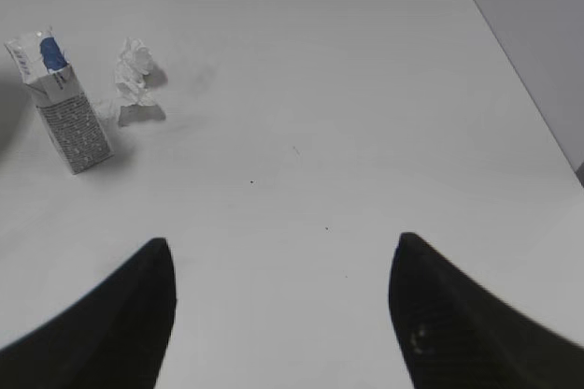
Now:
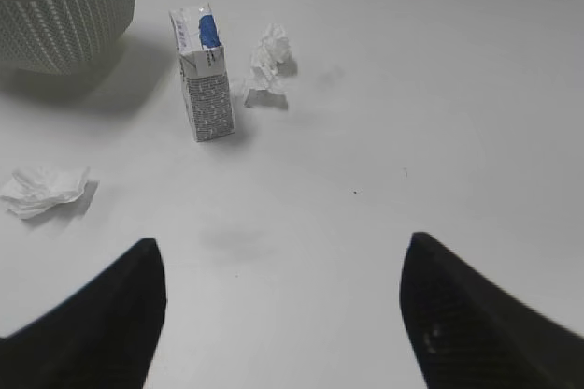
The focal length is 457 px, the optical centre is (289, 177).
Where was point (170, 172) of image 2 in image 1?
[51, 212]
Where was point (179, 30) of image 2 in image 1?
[19, 59]
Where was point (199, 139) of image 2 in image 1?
[76, 171]
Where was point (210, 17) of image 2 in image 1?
[51, 39]
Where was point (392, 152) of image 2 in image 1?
[278, 136]
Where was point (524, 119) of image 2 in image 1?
[389, 77]
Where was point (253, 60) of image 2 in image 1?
[117, 78]
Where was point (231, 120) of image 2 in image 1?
[104, 142]
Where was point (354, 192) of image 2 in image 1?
[250, 182]
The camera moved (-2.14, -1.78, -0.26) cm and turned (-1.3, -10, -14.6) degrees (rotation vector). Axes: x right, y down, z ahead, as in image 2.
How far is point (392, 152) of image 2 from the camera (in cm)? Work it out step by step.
Match in image 1: (278, 136)
Lens distortion: small
Without the rotation = (278, 136) rotated by (1.3, 10, 14.6) degrees = (370, 134)
Parallax in x = 370 − 392 = -22 px
Pixels from centre = 370 − 289 = 81 px
Depth = (focal length × move right − pixels from centre × move ahead) / parallax = (457 × (-2.14) − 81 × (-0.26)) / (-22) = (-977.98 − (-21.06)) / (-22) = -956.92 / (-22) = 43.5 cm
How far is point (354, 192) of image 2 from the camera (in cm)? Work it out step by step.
Match in image 1: (250, 182)
Lens distortion: small
Without the rotation = (250, 182) rotated by (1.3, 10, 14.6) degrees = (330, 172)
Parallax in x = 330 − 354 = -24 px
Pixels from centre = 330 − 289 = 41 px
Depth = (focal length × move right − pixels from centre × move ahead) / parallax = (457 × (-2.14) − 41 × (-0.26)) / (-24) = (-977.98 − (-10.66)) / (-24) = -967.32 / (-24) = 40.3 cm
